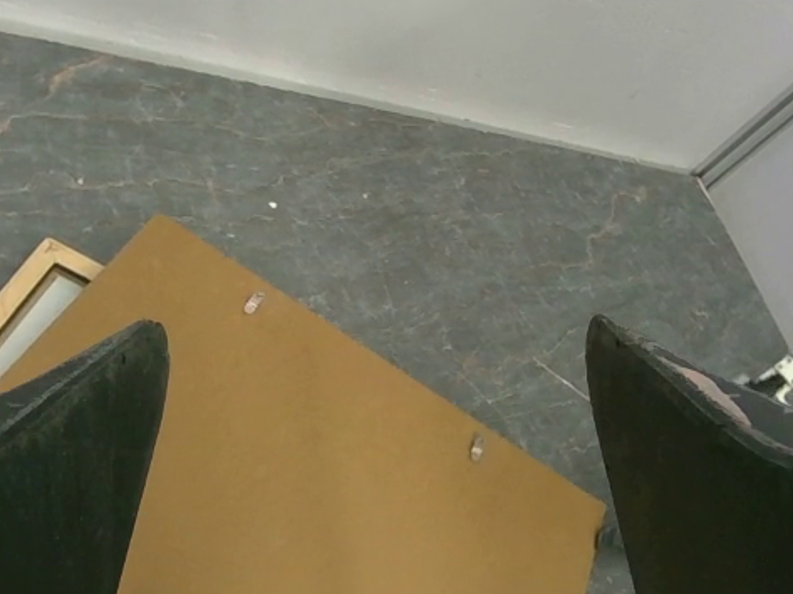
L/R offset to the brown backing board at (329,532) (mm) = 33 left
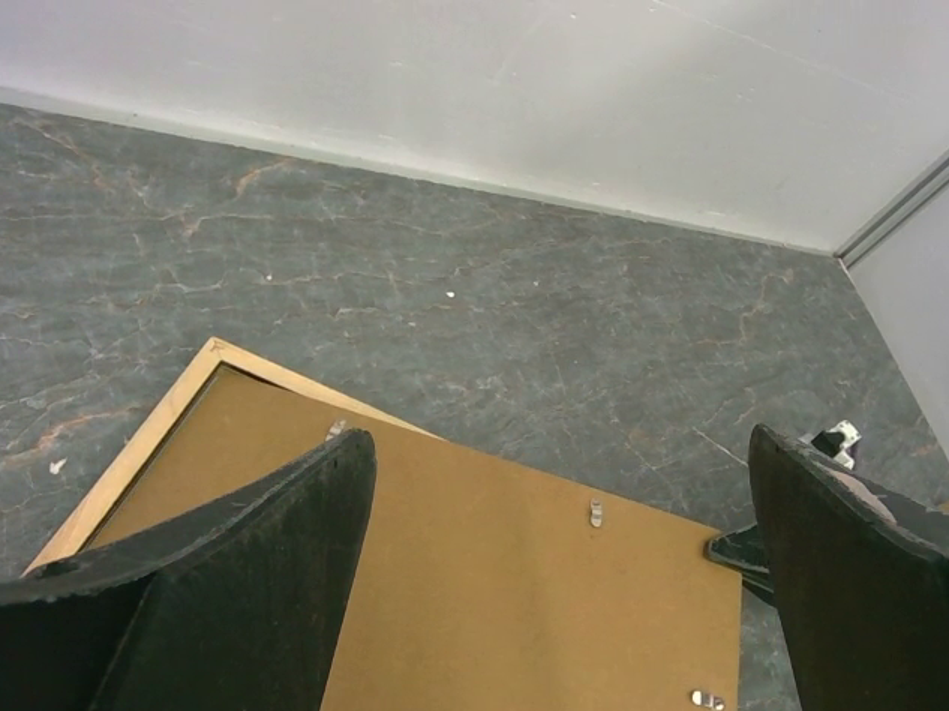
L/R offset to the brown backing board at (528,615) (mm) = 25 left
